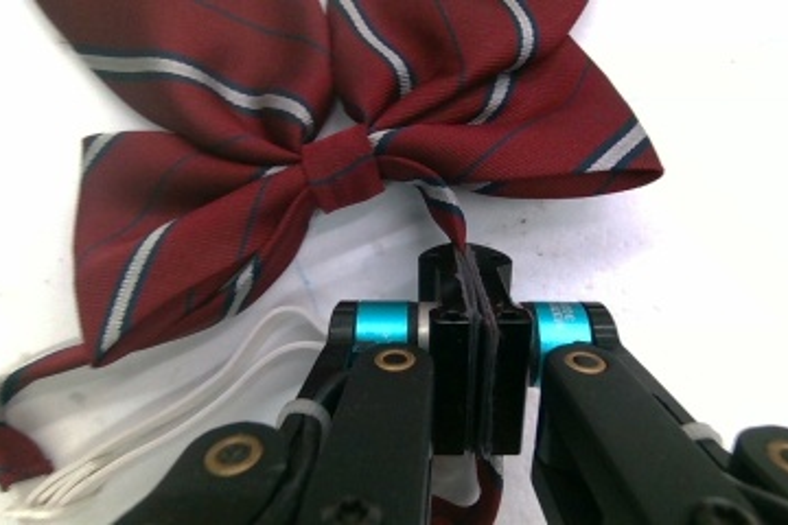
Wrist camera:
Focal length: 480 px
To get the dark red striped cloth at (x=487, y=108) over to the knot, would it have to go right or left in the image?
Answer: Left.
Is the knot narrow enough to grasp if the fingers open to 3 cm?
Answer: Yep.
